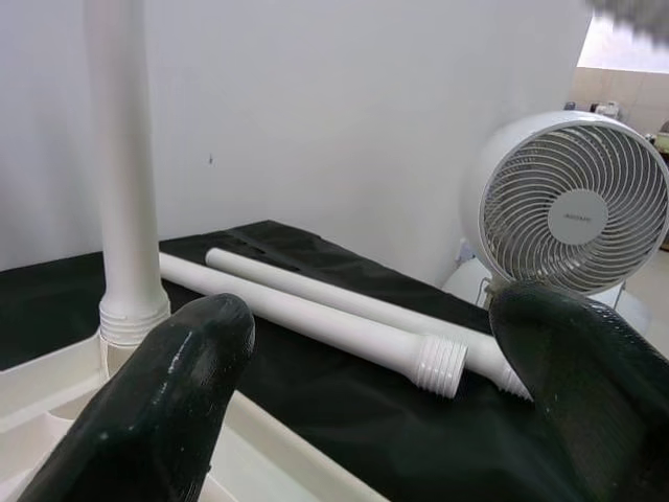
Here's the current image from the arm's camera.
Comparing point (x=280, y=289) and the fan at (x=578, y=225), the smaller distance from the camera belongs to point (x=280, y=289).
Between point (x=29, y=82) and point (x=222, y=314), the one that comes first in depth is point (x=222, y=314).
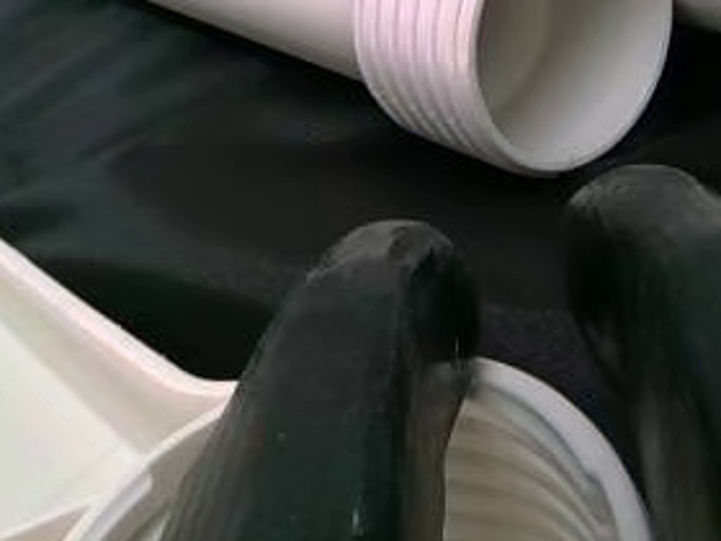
Between point (x=421, y=94) and point (x=104, y=186), the one that comes first in depth is point (x=421, y=94).
